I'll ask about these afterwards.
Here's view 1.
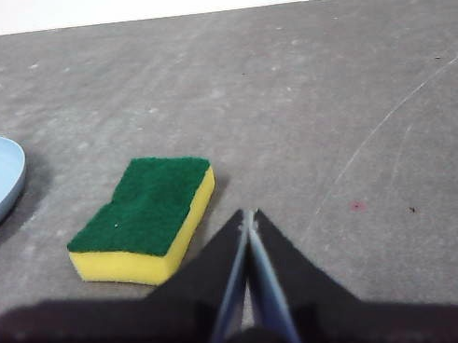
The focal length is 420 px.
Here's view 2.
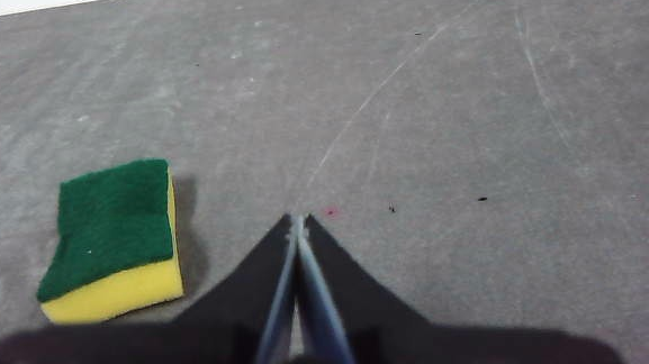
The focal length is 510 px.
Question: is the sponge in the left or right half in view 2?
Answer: left

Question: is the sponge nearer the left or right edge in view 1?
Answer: left

